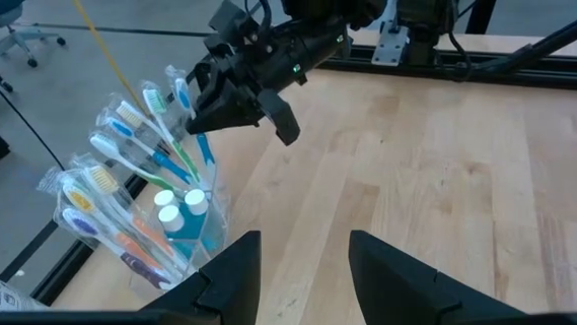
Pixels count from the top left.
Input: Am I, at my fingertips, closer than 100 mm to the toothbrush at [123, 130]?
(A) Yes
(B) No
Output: B
